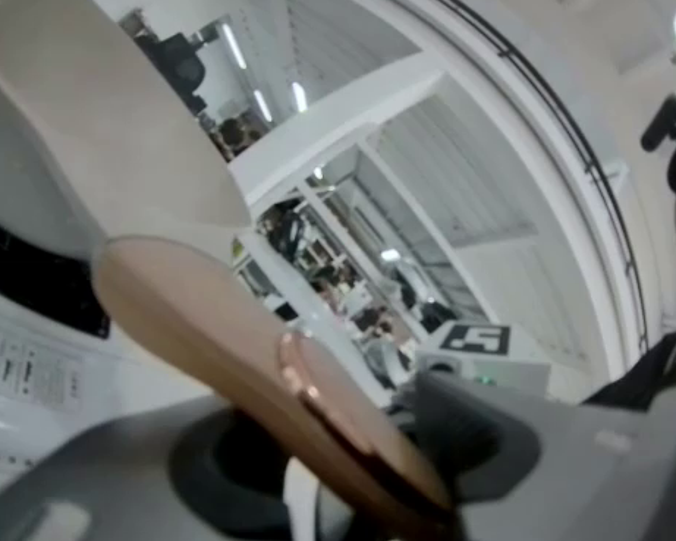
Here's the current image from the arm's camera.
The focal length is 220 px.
Order the point at x=308, y=151 and the point at x=543, y=289 by distance to the camera: which is closest?
Answer:
The point at x=308, y=151.
From the point at x=267, y=176, how far is the point at x=392, y=377?
Answer:
Roughly 1.33 meters.
From this vantage point, how far off is the point at x=509, y=292?
Answer:
Roughly 2.50 meters.
Is the point at x=508, y=267 farther from the camera than the point at x=267, y=176?
Answer:
Yes.
Pick the nearer of the point at x=392, y=377 and the point at x=418, y=135.
Answer:
The point at x=392, y=377.
